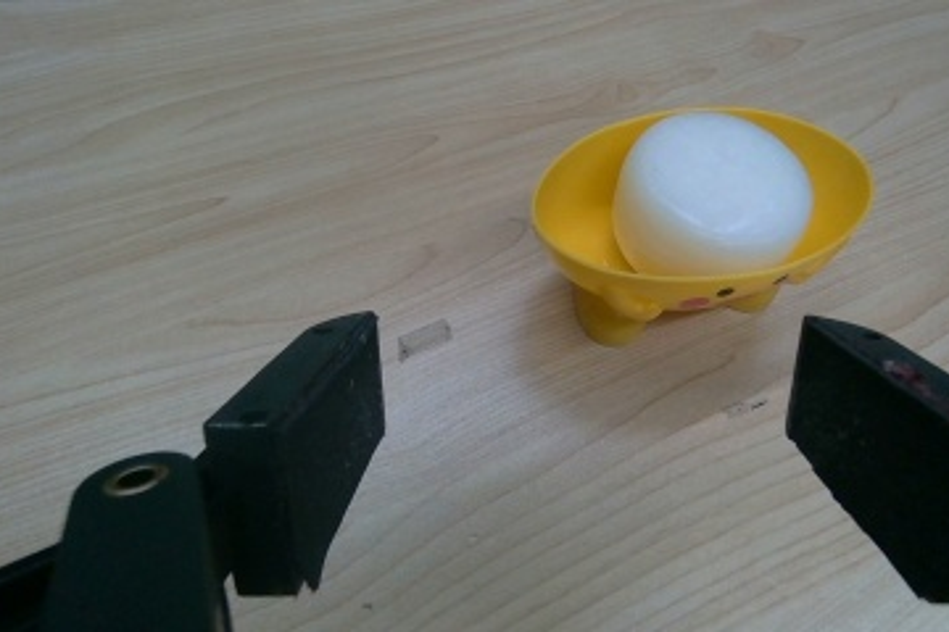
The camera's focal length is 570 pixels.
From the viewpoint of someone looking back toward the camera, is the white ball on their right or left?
left

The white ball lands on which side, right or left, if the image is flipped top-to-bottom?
right

